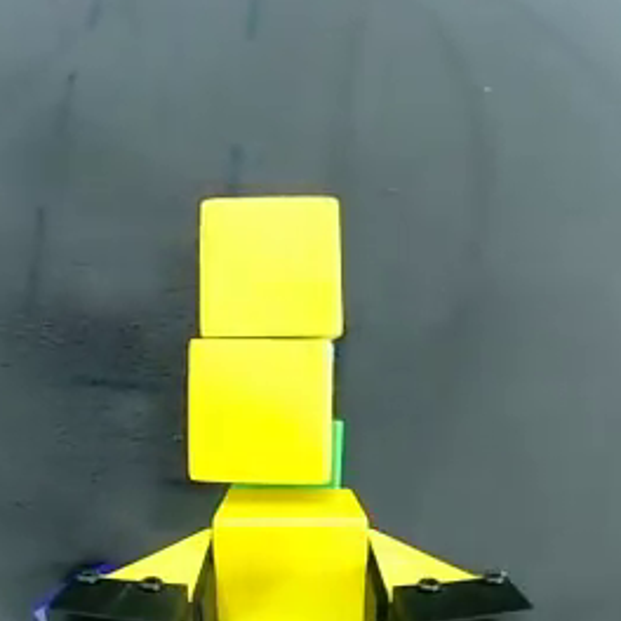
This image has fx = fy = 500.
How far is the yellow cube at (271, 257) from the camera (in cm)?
11.2
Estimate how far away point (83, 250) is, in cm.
19.4
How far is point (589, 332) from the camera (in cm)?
19.5
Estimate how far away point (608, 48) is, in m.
0.202
